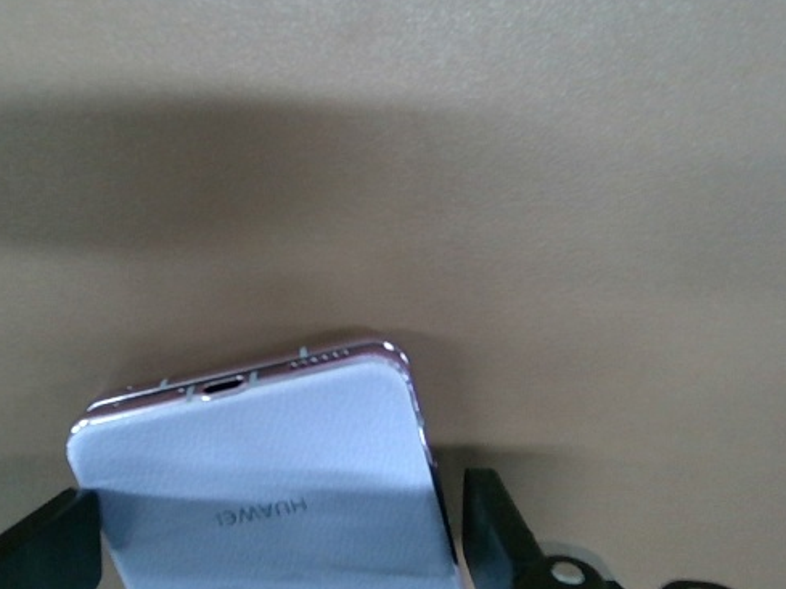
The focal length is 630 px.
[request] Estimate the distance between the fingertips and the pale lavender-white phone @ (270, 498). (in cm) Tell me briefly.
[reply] It's 3.1 centimeters.
